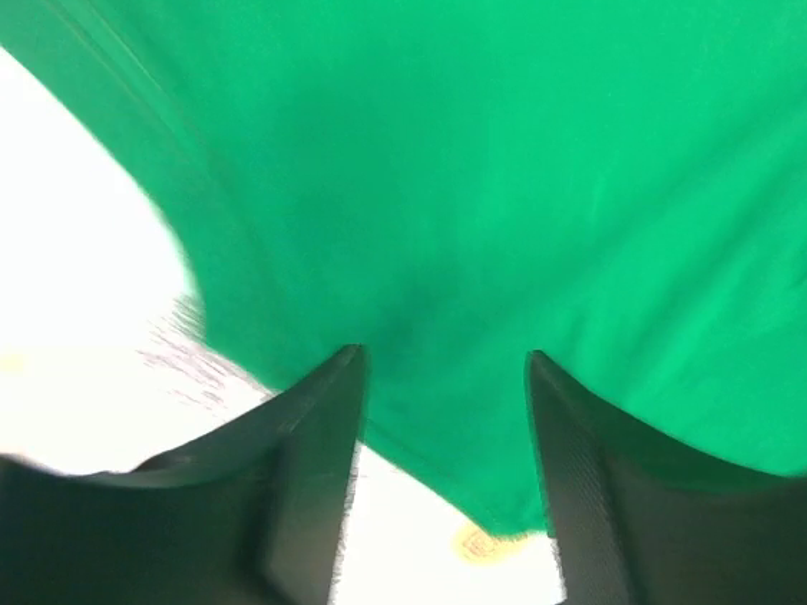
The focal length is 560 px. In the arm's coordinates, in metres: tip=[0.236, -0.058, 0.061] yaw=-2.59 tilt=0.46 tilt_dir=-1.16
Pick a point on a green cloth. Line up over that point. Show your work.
Green cloth: pixel (628, 159)
Spot straight below the gripper: (434, 283)
Offset right in the image ≈ 0.062 m
Offset up in the image ≈ 0.042 m
Image right, in the arm's axes = (cos(yaw), sin(yaw)) = (cos(-2.59), sin(-2.59)) = (-0.852, -0.524)
Image up, in the arm's axes = (-sin(yaw), cos(yaw)) = (0.524, -0.852)
Move = offset right * image right + offset up * image up = 0.062 * (-0.852, -0.524) + 0.042 * (0.524, -0.852) = (-0.031, -0.068) m
Goal = tip + move = (0.236, -0.058) + (-0.031, -0.068) = (0.205, -0.126) m
Distance to move = sqrt((-0.031)^2 + (-0.068)^2) = 0.075 m
Lined up before the move (within 0.02 m)? 0.075 >= 0.02, so no
